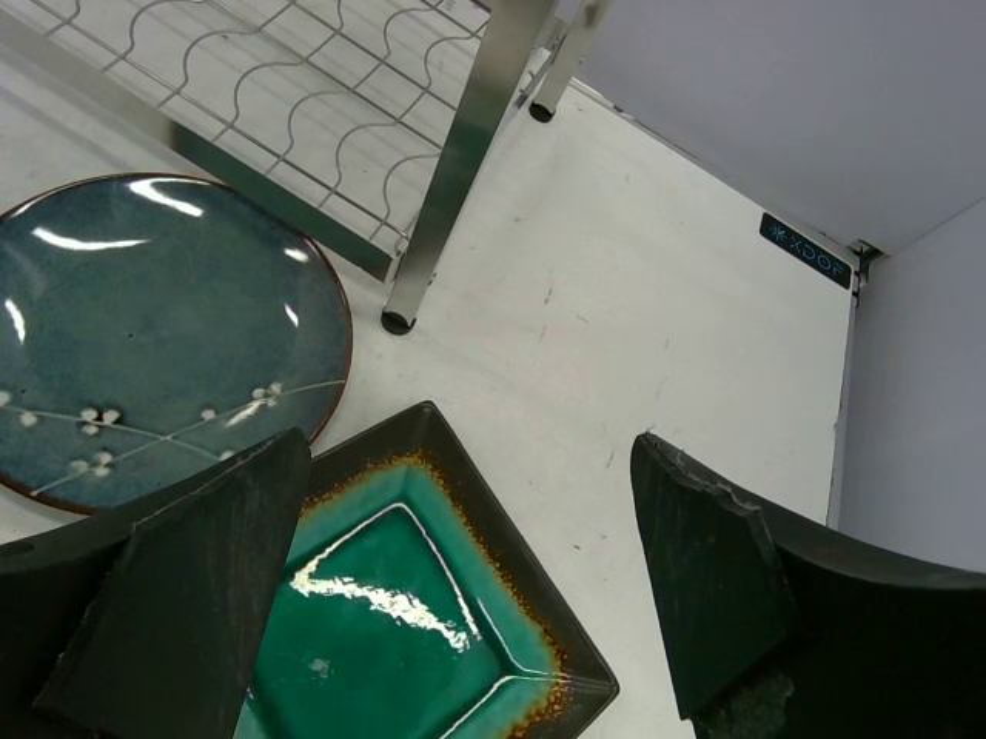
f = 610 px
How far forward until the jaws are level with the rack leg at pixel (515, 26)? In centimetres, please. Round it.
15 centimetres
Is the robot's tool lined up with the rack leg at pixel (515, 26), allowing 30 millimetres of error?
No
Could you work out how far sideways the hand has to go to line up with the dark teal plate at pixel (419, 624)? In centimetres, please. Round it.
Left by 4 centimetres
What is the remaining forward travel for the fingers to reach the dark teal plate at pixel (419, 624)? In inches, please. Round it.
1 inch
